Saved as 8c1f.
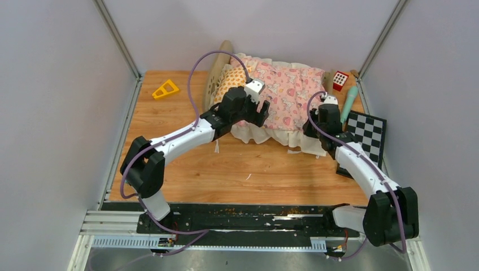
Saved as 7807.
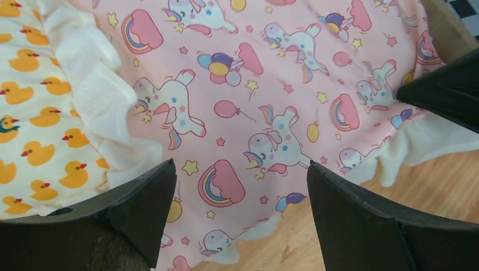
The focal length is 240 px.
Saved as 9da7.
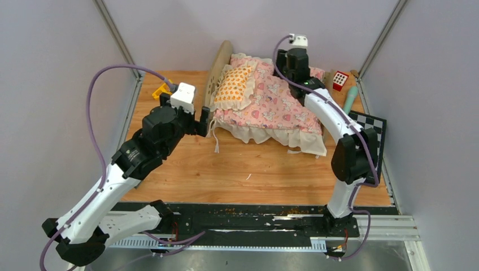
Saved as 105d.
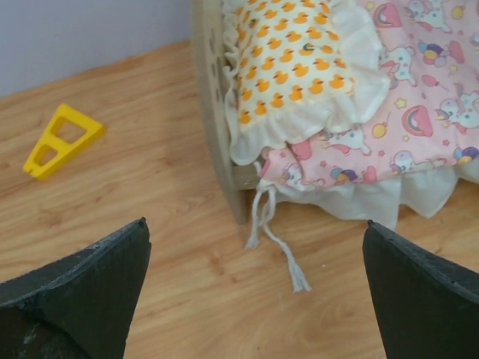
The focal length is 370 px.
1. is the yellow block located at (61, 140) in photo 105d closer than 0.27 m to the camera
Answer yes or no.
no
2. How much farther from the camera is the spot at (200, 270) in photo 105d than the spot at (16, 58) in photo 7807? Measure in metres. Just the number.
0.333
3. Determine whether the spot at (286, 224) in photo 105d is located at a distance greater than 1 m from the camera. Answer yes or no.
no
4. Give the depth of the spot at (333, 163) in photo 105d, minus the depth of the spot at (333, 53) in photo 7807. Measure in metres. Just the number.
0.148
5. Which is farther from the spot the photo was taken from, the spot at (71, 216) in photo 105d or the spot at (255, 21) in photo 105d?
spot at (71, 216) in photo 105d
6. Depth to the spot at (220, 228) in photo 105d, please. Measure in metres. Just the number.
0.510
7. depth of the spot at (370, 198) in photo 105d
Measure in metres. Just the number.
0.408
